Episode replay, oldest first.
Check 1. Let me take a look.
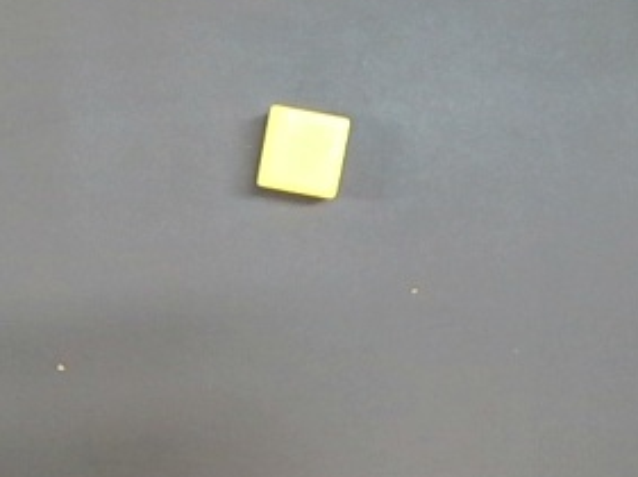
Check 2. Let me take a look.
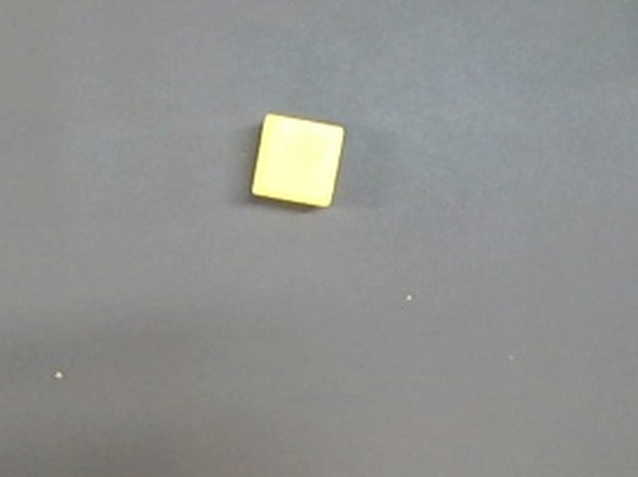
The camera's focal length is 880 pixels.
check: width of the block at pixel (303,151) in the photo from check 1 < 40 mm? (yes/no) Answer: No
